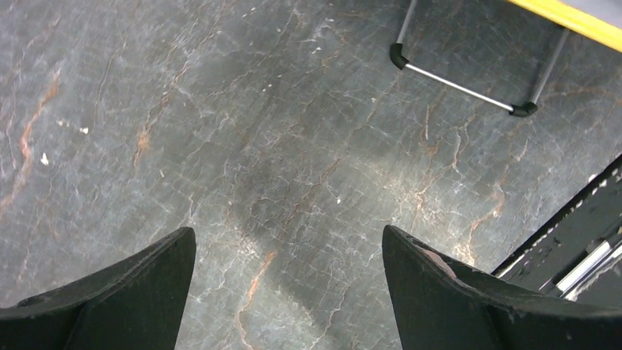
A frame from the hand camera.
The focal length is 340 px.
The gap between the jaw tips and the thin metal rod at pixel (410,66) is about 27.0 cm.
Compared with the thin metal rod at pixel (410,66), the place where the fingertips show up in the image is lower.
